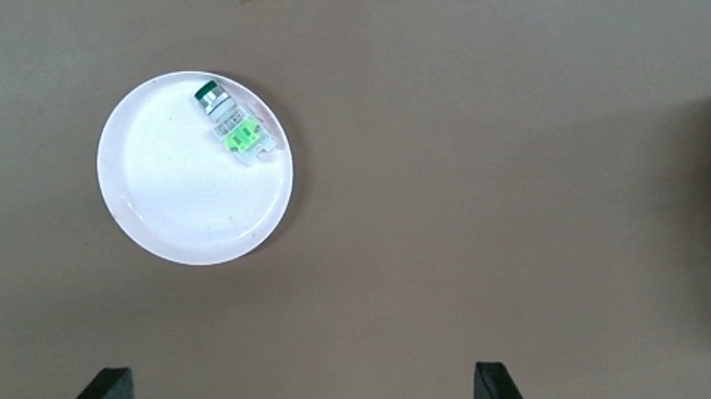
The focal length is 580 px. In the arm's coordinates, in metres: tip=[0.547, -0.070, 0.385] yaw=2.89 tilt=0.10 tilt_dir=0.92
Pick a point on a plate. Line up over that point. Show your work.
Plate: at (196, 206)
Going straight down, the gripper lands at: (349, 152)
Error right in the picture ~ -0.150 m
Error up in the picture ~ -0.051 m
Picture right, in the arm's axes = (cos(yaw), sin(yaw)) = (cos(2.89), sin(2.89)) = (-0.969, 0.249)
Picture up, in the arm's axes = (-sin(yaw), cos(yaw)) = (-0.249, -0.969)
Move = error right * picture right + error up * picture up = -0.150 * (-0.969, 0.249) + (-0.051) * (-0.249, -0.969) = (0.158, 0.012) m
Target = tip + move = (0.547, -0.070) + (0.158, 0.012) = (0.705, -0.058) m
Distance to move = sqrt(0.158**2 + 0.012**2) = 0.158 m
Lined up before moving (within 0.02 m)? 0.158 >= 0.02, so no
